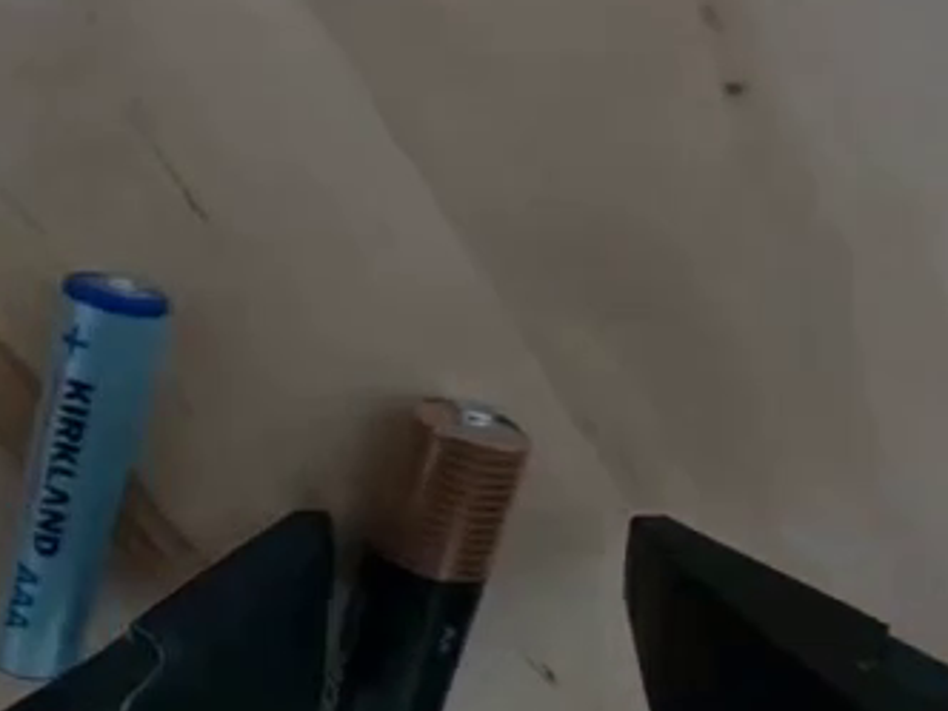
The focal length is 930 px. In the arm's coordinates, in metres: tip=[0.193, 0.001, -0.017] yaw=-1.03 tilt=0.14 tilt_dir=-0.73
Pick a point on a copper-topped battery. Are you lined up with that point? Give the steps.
Copper-topped battery: pixel (421, 615)
Where the gripper would land: (476, 545)
Error right in the picture ~ -0.009 m
Error up in the picture ~ -0.001 m
Picture right, in the arm's axes = (cos(yaw), sin(yaw)) = (cos(-1.03), sin(-1.03)) = (0.515, -0.857)
Picture up, in the arm's axes = (-sin(yaw), cos(yaw)) = (0.857, 0.515)
Move = error right * picture right + error up * picture up = -0.009 * (0.515, -0.857) + (-0.001) * (0.857, 0.515) = (-0.005, 0.007) m
Target = tip + move = (0.193, 0.001) + (-0.005, 0.007) = (0.188, 0.008) m
Length of the move = sqrt((-0.005)**2 + 0.007**2) = 0.009 m
Lined up (within 0.02 m)? 0.009 < 0.02, so yes
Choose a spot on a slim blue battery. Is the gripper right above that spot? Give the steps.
Slim blue battery: pixel (67, 472)
Where the gripper would land: (476, 545)
Error right in the picture ~ -0.043 m
Error up in the picture ~ 0.015 m
Picture right, in the arm's axes = (cos(yaw), sin(yaw)) = (cos(-1.03), sin(-1.03)) = (0.515, -0.857)
Picture up, in the arm's axes = (-sin(yaw), cos(yaw)) = (0.857, 0.515)
Move = error right * picture right + error up * picture up = -0.043 * (0.515, -0.857) + 0.015 * (0.857, 0.515) = (-0.009, 0.045) m
Target = tip + move = (0.193, 0.001) + (-0.009, 0.045) = (0.184, 0.046) m
Length of the move = sqrt((-0.009)**2 + 0.045**2) = 0.046 m
Lined up (within 0.02 m)? 0.046 >= 0.02, so no
